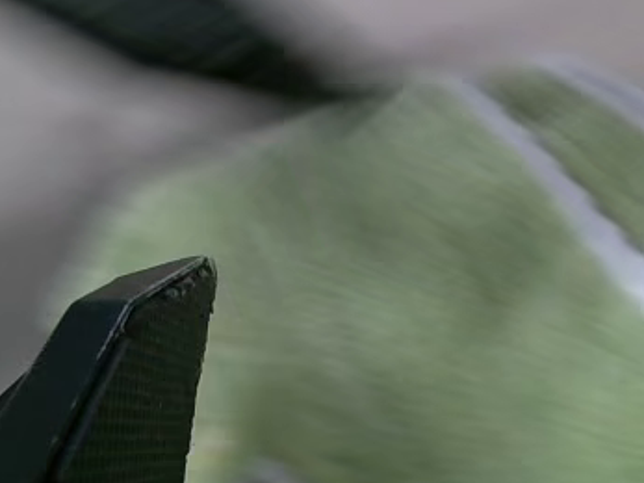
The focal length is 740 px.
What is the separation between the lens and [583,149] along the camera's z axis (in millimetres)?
192

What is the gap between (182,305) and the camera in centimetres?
9.3

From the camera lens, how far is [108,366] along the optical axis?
7.0 cm

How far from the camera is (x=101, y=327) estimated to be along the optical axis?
0.075 meters

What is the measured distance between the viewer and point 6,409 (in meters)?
0.067

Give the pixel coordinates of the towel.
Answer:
(440, 342)

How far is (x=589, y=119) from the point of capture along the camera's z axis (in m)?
0.200
